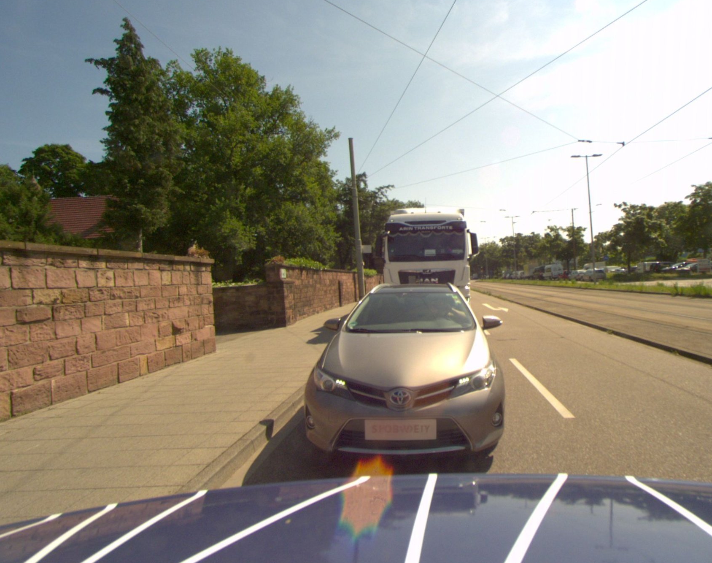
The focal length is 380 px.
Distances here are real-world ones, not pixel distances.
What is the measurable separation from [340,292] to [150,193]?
9.04 metres

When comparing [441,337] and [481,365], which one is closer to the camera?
[481,365]

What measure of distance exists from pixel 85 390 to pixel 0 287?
1660 millimetres

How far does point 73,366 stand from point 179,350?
2.07m

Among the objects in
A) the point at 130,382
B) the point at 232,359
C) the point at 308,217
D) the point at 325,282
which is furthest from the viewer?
the point at 308,217

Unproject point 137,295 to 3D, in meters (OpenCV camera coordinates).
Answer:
(-3.31, 0.22, 6.94)

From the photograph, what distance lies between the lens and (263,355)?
9046mm

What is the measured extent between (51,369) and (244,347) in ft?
16.4

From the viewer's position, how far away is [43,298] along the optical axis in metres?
5.50

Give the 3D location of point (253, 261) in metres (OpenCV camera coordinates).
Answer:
(-10.95, -2.22, 47.14)

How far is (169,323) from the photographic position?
7605mm

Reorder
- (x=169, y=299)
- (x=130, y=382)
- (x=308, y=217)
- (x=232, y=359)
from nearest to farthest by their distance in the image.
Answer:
(x=130, y=382), (x=169, y=299), (x=232, y=359), (x=308, y=217)

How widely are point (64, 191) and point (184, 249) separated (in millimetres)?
35265

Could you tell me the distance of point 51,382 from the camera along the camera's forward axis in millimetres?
5508

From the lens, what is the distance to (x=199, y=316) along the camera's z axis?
27.8 feet

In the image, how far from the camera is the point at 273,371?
7226 millimetres

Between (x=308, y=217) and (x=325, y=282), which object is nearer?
(x=325, y=282)

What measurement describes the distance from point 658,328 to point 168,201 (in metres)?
17.4

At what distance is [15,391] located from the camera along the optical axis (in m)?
5.12

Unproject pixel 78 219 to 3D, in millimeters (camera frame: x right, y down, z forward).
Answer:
(-26353, -6078, 44506)

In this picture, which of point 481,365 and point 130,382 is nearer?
point 481,365

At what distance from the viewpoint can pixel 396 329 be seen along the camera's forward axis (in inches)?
205

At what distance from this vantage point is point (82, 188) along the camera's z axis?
64.4 metres
